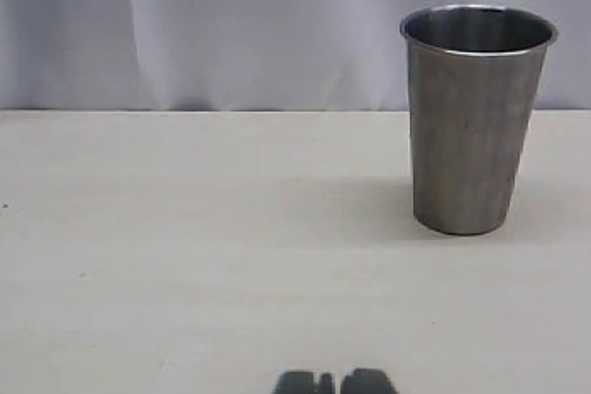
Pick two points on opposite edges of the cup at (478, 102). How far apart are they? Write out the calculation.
Physical span ~ 14.1 cm
Edge pixels: (478, 5), (478, 234)
Span in pixels = 234 - 5 = 229 px
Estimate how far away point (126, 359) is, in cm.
41.7
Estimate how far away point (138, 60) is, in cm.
66.2
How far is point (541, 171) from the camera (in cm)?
59.3
